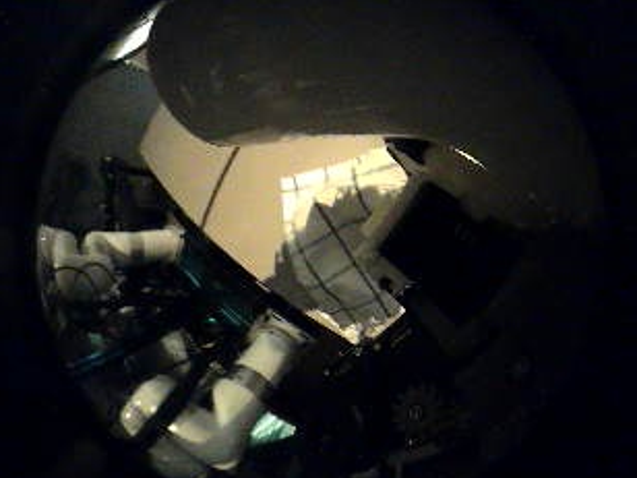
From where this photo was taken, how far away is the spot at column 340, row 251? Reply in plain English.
Its depth is about 0.218 m.
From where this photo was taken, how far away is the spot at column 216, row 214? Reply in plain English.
Its depth is about 0.309 m.
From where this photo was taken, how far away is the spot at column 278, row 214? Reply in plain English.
Its depth is about 0.275 m.
